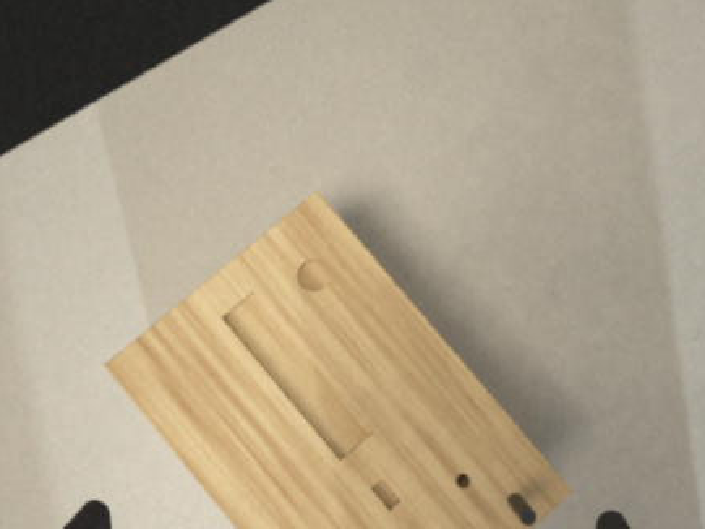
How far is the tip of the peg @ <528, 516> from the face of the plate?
~24 mm
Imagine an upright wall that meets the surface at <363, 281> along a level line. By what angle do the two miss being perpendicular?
~0°
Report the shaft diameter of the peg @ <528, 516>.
~6 mm
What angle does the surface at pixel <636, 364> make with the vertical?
~90°
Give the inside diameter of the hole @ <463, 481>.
~6 mm
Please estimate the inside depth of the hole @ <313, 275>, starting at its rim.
~4 mm
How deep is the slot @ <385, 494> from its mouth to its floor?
~5 mm
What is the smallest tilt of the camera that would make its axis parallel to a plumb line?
~8°
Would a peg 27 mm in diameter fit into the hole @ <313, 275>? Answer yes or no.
no
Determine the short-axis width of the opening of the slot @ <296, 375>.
~18 mm
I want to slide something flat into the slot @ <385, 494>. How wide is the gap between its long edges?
~6 mm
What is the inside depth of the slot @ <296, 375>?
~5 mm
